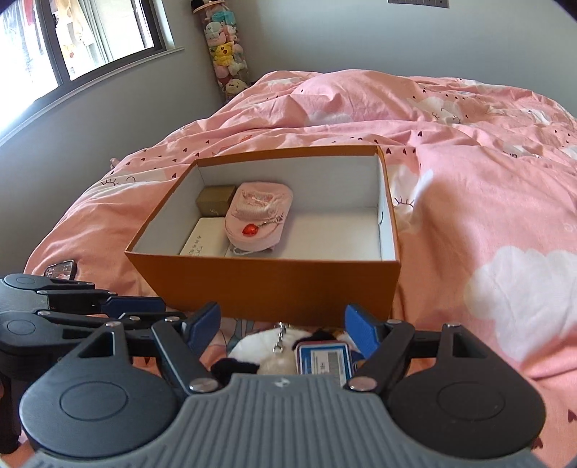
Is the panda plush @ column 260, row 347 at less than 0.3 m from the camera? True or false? True.
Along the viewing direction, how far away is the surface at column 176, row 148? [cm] It's roughly 65.7 cm from the lens.
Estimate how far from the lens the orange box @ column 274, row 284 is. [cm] Roughly 25.4 cm from the viewpoint.
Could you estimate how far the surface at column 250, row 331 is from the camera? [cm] Looks like 31.8 cm.
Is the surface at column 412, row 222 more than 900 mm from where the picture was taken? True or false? False.
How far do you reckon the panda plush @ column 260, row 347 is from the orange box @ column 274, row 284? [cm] 7.3 cm or so.
